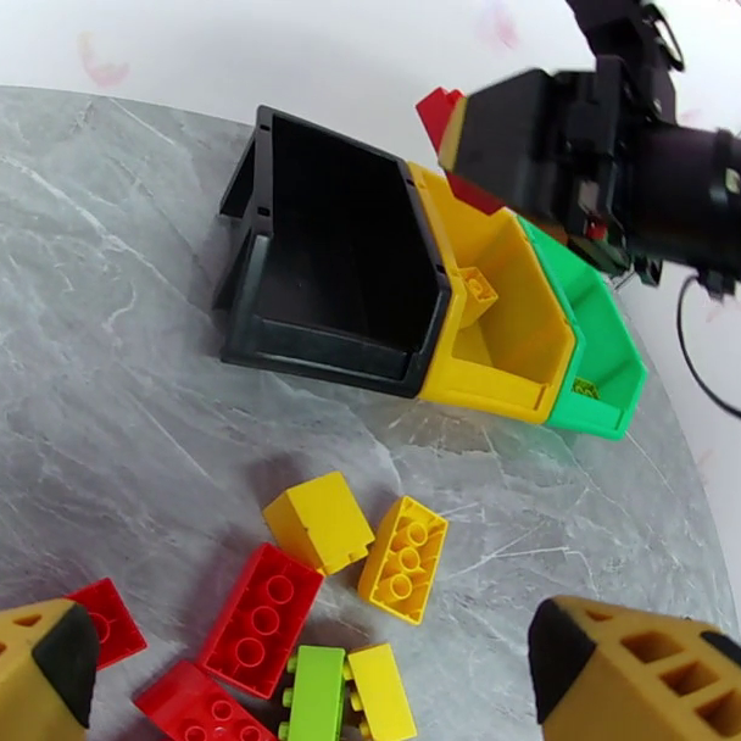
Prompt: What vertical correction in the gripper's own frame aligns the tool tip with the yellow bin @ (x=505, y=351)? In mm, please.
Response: down: 72

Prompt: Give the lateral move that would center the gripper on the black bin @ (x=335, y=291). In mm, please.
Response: right: 12

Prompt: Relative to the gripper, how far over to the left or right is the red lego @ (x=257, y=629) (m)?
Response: left: 0.027

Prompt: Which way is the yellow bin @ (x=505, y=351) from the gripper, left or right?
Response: right

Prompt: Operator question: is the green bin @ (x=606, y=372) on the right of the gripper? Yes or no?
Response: Yes

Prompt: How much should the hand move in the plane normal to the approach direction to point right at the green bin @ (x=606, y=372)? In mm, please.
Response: right: 268, then down: 100

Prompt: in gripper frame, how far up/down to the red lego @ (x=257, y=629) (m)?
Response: down: 0.097

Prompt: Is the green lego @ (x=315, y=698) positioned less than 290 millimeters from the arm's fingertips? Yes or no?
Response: Yes

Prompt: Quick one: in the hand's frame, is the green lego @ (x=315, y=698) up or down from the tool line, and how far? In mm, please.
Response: down: 112

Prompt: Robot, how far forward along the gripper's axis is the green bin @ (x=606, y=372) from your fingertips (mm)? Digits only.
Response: 319

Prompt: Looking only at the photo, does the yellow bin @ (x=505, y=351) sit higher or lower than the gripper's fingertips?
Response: Higher

